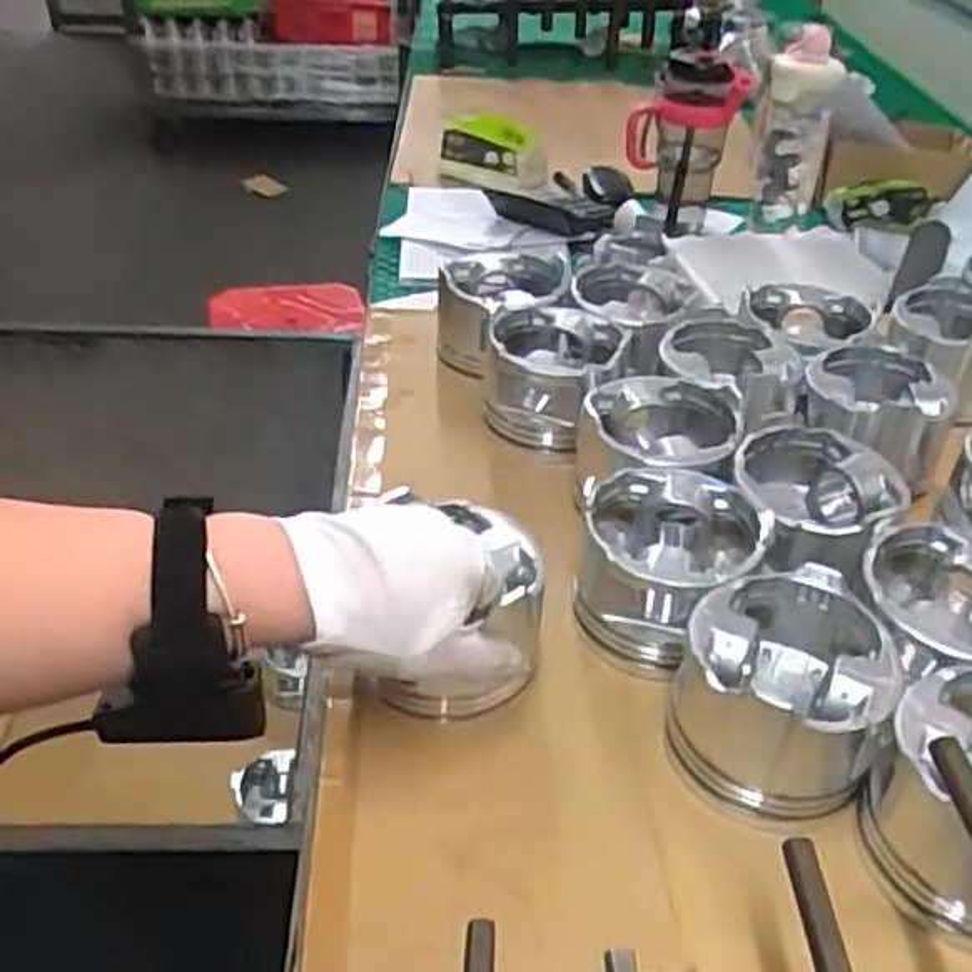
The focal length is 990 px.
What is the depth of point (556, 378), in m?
0.677
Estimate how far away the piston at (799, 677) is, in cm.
48.6
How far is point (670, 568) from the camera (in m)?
0.520
